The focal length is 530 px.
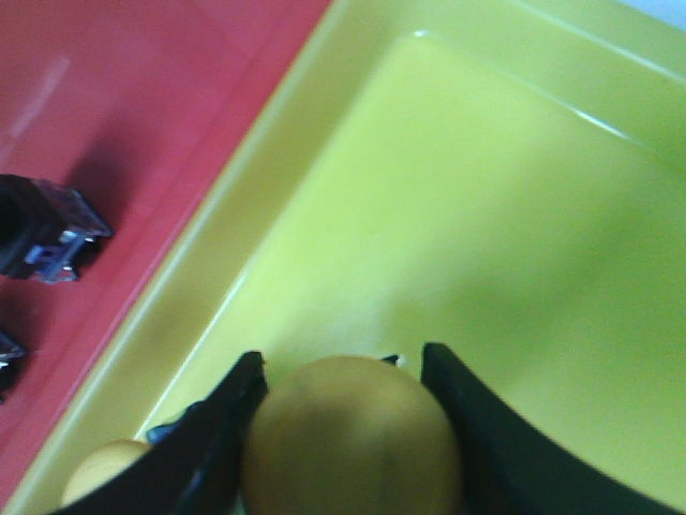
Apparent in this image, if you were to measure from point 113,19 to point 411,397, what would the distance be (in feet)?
0.78

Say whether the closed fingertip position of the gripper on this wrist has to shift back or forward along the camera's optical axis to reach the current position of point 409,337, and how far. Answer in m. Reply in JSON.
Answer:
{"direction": "forward", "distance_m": 0.073}

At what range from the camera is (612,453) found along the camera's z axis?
168 millimetres

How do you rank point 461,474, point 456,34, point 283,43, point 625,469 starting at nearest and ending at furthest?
point 461,474 < point 625,469 < point 456,34 < point 283,43

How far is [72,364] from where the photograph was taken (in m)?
0.23

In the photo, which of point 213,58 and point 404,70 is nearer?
point 404,70

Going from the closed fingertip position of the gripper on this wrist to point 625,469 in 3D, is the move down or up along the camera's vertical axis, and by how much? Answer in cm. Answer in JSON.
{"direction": "down", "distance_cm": 3.8}

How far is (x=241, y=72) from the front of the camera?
8.83 inches

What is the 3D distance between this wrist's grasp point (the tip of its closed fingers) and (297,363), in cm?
8.9

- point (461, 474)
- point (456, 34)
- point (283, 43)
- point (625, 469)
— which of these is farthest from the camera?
point (283, 43)

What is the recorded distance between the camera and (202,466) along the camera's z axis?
7.3cm

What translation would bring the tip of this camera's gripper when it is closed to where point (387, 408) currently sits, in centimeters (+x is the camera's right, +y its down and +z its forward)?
(0.5, -0.4, -2.6)

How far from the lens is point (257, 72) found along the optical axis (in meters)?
0.22

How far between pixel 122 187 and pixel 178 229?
36 millimetres

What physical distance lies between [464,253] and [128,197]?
148 mm

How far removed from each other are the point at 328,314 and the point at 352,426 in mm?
111

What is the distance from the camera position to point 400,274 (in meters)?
0.19

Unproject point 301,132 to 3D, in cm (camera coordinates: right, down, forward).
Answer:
(-1.4, -4.1, 19.4)

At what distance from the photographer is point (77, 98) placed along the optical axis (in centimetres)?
25.1

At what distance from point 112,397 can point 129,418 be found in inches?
0.66

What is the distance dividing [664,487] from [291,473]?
0.447 ft

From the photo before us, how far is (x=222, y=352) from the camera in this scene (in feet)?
0.70

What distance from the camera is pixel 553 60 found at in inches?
6.93

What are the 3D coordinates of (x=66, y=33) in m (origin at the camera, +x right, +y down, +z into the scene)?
(-0.132, -0.102, 0.258)

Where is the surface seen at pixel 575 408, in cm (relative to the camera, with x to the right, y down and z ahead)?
(7.6, 5.3, 17.3)

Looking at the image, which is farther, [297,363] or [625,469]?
[297,363]
